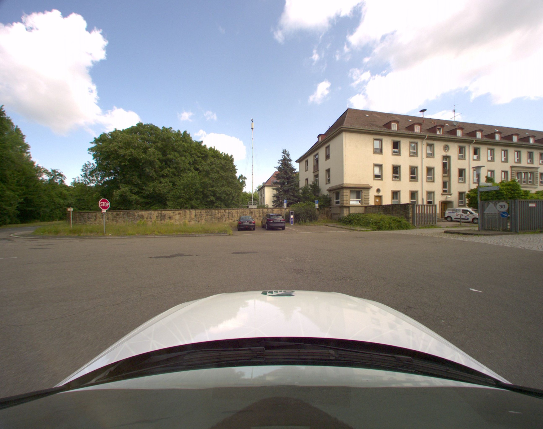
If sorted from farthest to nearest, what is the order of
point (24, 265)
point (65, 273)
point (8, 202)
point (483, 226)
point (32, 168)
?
point (32, 168) → point (8, 202) → point (483, 226) → point (24, 265) → point (65, 273)

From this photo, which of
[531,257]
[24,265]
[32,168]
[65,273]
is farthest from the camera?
[32,168]

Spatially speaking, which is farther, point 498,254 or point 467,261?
point 498,254

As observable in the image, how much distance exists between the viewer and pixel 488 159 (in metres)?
31.7

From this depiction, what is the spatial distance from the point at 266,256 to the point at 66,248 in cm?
1005

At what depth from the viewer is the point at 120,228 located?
55.5 ft

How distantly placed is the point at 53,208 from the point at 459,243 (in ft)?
338

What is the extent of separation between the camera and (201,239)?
12693 millimetres

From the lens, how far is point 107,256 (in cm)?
714

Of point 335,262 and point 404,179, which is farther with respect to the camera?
point 404,179

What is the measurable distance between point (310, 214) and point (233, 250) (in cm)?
1836

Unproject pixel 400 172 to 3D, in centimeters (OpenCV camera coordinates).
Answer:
(1743, -558, 2820)

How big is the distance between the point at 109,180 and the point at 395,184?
167 ft

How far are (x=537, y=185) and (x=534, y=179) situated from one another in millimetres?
1181

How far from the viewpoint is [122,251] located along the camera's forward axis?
841 cm

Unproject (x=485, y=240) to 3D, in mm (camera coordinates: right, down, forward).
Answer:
(10412, 1354, 10063)

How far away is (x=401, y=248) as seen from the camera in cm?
826

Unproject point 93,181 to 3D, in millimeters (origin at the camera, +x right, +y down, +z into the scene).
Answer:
(-31548, -5364, 35289)

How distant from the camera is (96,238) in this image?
14.5 m

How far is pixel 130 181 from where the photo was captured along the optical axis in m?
35.7

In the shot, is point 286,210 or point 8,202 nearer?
point 286,210

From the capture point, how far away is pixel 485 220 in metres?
14.7

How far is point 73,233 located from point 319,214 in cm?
2606
